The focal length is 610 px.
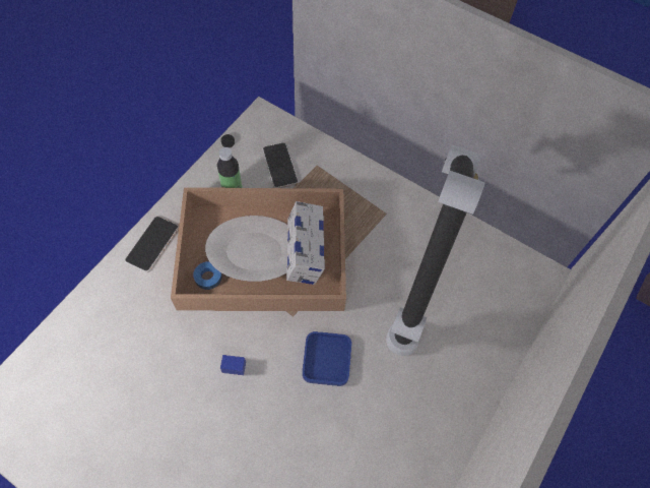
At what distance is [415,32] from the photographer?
59.40 inches

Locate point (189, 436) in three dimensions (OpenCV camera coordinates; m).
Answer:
(-0.293, 0.416, 1.325)

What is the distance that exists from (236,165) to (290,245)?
24.9 centimetres

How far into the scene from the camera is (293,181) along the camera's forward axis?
64.27 inches

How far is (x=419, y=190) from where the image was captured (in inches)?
64.59

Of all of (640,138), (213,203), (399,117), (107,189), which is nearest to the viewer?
(640,138)

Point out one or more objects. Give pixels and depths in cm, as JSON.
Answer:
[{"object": "box", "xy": [305, 243], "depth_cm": 141.5}, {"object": "tray", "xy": [327, 359], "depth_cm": 141.1}, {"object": "plate", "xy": [249, 248], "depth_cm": 151.1}, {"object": "phone", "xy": [279, 166], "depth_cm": 165.4}]

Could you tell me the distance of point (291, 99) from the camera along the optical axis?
280.8 centimetres

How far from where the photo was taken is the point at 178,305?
4.696ft

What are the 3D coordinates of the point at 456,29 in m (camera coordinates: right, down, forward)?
(0.307, -0.499, 1.432)

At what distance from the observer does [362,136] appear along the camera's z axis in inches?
77.54

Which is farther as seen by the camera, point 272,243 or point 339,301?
point 272,243

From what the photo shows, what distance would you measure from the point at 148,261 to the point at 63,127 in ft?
4.893

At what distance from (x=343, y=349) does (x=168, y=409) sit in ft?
1.357

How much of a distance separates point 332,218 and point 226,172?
0.294 meters

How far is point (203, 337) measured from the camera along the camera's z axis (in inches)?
56.35

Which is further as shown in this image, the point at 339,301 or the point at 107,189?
the point at 107,189

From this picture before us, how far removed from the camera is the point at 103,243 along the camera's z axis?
2432 millimetres
